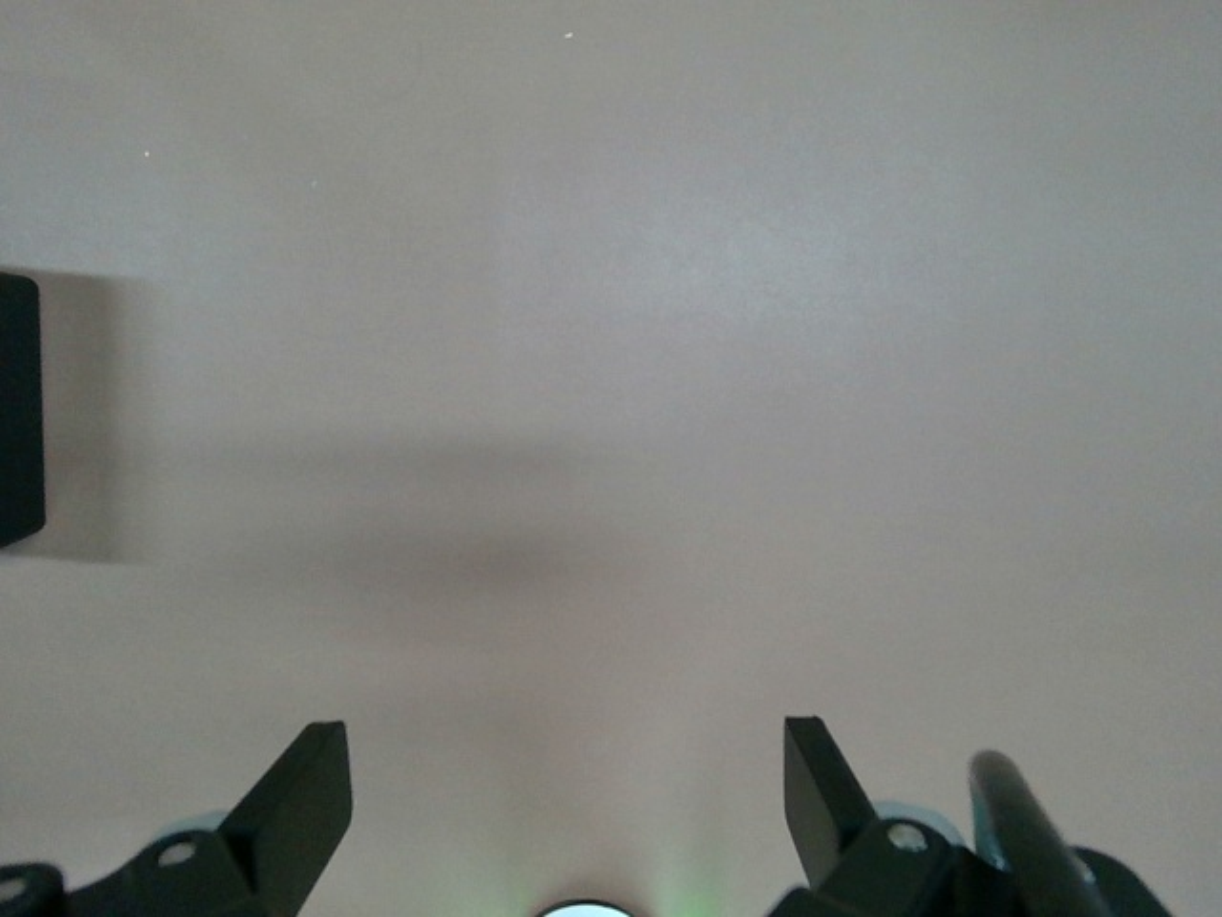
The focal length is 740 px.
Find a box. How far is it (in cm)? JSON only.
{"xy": [16, 411], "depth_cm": 60.3}
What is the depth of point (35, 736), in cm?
69.5
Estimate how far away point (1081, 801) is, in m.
0.705
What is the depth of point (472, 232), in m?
0.617
